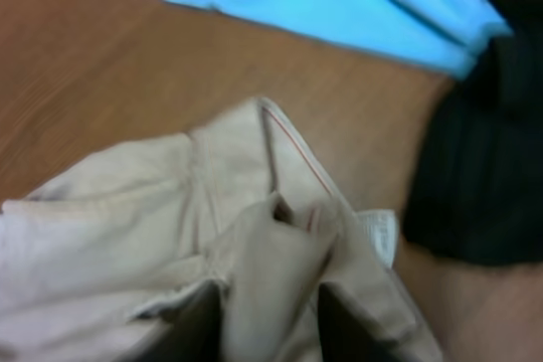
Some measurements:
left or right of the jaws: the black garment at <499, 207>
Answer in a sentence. From the hand's current position, the black garment at <499, 207> is to the right.
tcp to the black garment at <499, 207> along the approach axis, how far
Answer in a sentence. Moving straight along its axis, the tool tip reaches the level of the black garment at <499, 207> after 7.8 cm.
